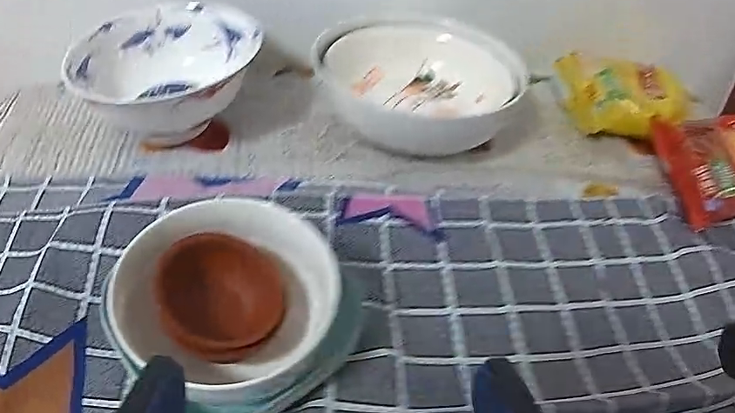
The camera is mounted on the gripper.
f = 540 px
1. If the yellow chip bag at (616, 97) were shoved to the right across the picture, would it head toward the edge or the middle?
The edge.
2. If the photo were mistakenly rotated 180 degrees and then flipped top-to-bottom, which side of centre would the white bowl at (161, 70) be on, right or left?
Right.
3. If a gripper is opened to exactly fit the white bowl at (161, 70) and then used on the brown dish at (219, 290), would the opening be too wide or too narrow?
Too wide.
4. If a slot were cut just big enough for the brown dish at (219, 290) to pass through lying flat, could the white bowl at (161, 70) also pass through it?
No.
